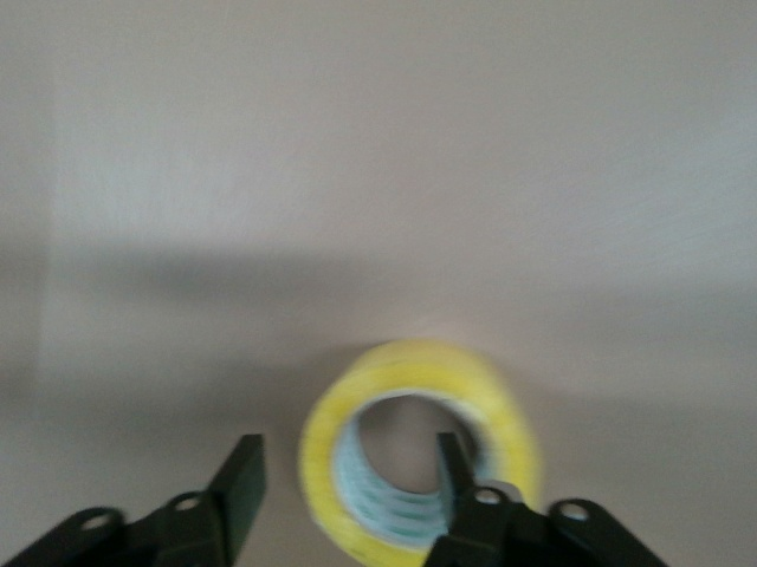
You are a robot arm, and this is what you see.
Checking alignment with the yellowish tape roll located at (385, 525): does the arm go left or right?

right

Forward gap along the gripper's pointing direction between gripper tips and the yellowish tape roll located at (385, 525) (centimeters)? Leave out the unit.

6.0

Up or down in the image to point at the yellowish tape roll located at (385, 525)?

down

